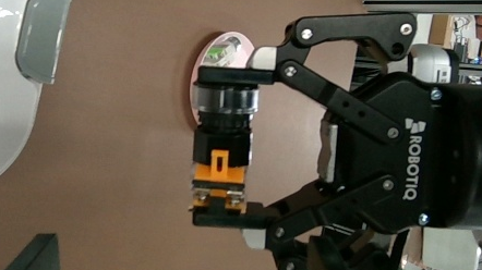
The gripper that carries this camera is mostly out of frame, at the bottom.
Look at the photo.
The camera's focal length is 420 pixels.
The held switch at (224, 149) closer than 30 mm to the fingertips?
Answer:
no
